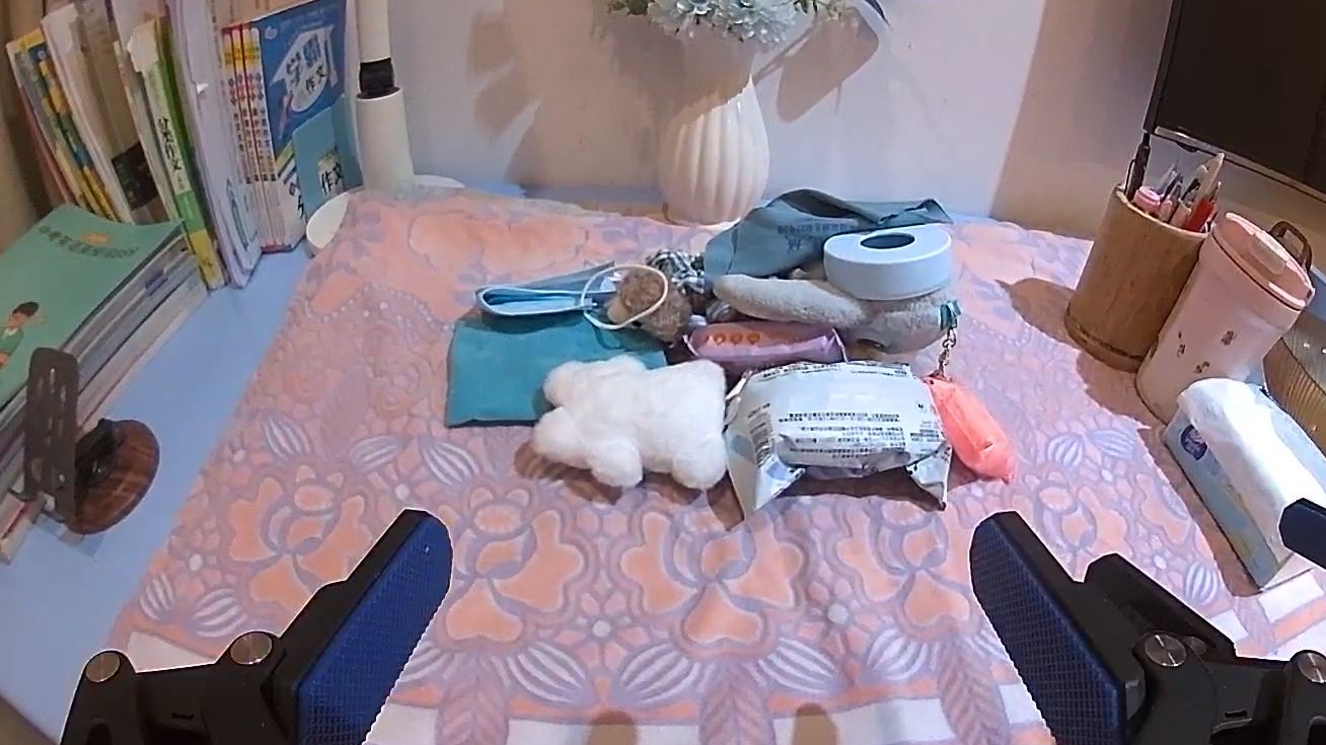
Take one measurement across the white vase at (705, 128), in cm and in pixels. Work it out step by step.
Physical span ≈ 8.0 cm
Endpoints: (664, 128), (765, 128)
Span in pixels = 765 - 664 = 101 px
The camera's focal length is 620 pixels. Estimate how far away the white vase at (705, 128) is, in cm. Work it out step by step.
Distance = focal length * physical span / span in pixels = 620 * 8.0 / 101 = 49.1 cm
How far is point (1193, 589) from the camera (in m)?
0.238
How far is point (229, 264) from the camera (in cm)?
39.3
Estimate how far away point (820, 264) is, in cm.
33.7
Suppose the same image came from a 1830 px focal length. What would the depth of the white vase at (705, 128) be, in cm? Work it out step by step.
Distance = focal length * physical span / span in pixels = 1830 * 8.0 / 101 = 145.0 cm
